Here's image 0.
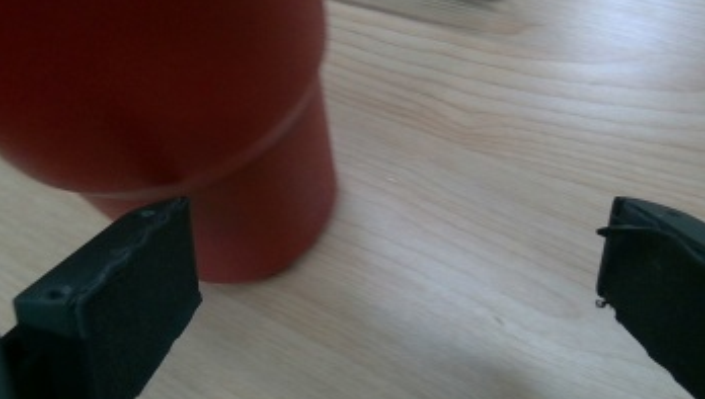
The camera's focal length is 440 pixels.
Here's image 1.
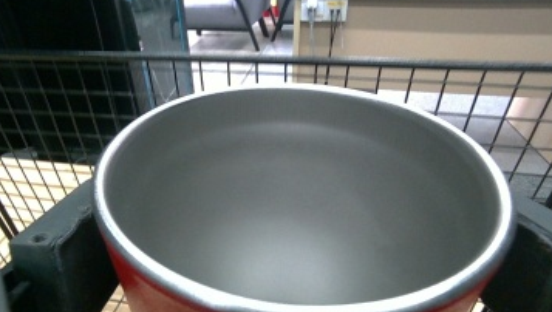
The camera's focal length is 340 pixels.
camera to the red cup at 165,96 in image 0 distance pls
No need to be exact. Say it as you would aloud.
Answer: eight centimetres
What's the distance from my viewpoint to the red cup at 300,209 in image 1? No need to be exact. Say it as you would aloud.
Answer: thirteen centimetres
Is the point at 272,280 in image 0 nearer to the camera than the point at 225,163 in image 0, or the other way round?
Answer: the point at 225,163 in image 0
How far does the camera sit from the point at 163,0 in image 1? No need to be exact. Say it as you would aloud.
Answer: one hundred fifty-three centimetres
